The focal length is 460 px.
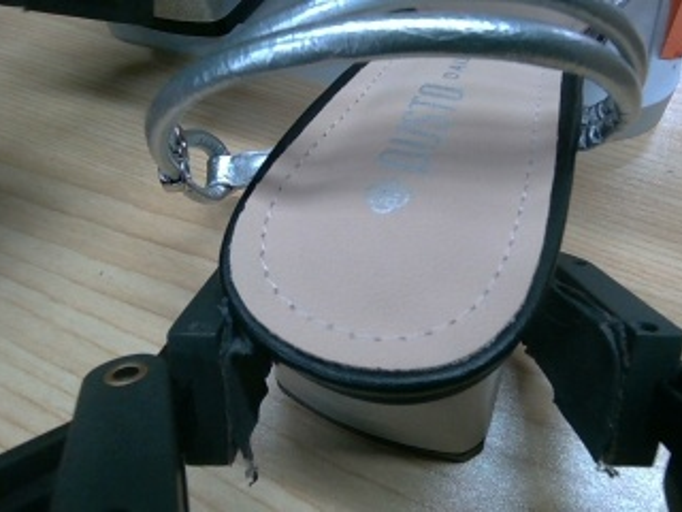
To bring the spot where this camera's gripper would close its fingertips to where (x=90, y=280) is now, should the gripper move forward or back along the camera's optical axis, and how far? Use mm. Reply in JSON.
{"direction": "forward", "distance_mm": 27}

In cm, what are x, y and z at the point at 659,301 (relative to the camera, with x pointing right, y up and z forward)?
(8.0, -1.2, 11.2)

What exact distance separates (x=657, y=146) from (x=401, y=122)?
108 millimetres

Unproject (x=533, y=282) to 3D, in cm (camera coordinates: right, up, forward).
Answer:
(2.4, -0.3, 5.7)

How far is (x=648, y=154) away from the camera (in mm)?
138

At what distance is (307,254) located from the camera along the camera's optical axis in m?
0.07

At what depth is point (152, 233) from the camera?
5.74 inches

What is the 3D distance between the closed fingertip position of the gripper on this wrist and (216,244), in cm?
5.9

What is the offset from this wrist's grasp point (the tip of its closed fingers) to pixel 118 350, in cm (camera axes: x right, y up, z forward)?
(-7.3, -1.9, 1.3)

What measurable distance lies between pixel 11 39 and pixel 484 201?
25.1 centimetres

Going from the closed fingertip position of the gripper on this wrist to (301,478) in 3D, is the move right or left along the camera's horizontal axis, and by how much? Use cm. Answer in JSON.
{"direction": "left", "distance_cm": 2.2}

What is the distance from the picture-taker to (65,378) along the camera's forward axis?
12.3 cm

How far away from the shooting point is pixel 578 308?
0.07m

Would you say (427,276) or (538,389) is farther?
(538,389)

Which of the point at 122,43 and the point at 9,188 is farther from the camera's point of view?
the point at 122,43

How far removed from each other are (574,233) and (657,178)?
0.03 m

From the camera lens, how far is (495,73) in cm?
8.3

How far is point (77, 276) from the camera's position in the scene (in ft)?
0.46

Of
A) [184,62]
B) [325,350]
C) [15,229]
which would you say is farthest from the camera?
[184,62]

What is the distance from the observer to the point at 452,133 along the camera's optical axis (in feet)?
0.24

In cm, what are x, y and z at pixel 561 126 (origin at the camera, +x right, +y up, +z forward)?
(3.5, 2.1, 7.2)

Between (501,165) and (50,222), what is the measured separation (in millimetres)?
146

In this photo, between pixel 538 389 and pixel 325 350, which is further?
pixel 538 389

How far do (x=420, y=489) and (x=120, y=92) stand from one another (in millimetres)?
180

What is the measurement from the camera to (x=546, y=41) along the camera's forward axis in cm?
5.3

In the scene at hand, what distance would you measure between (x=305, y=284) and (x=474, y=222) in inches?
0.97

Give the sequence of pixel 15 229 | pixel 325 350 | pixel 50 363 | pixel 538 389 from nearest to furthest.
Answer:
pixel 325 350 < pixel 538 389 < pixel 50 363 < pixel 15 229
